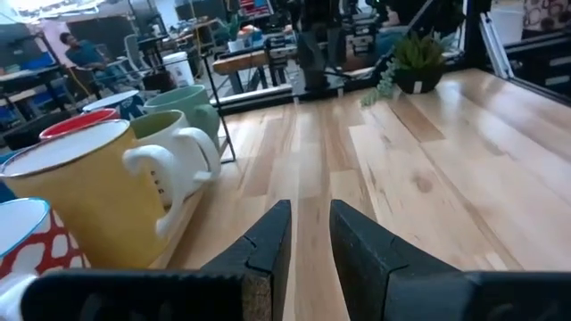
**Which one's nearer, the spot at pixel (x=454, y=250) or the spot at pixel (x=102, y=20)? Answer in a sentence.**
The spot at pixel (x=454, y=250) is closer to the camera.

**Please verify whether the lens is less than 0.34 metres from the spot at pixel (x=397, y=146).**
no

**Does the camera see the spot at pixel (x=494, y=73) at a greater distance than the spot at pixel (x=105, y=44)?**
no

**The spot at pixel (x=102, y=20) from the spot at pixel (x=34, y=82), distance? Tell me briefly.**
Looks like 1.217 metres.

**Farther one, the spot at pixel (x=34, y=82) or the spot at pixel (x=528, y=219)? Tell me briefly.**
The spot at pixel (x=34, y=82), by depth.

**What's the spatial distance between the spot at pixel (x=494, y=73) and the spot at pixel (x=454, y=250)? Tell me briefly.**
Estimated: 0.522 metres.

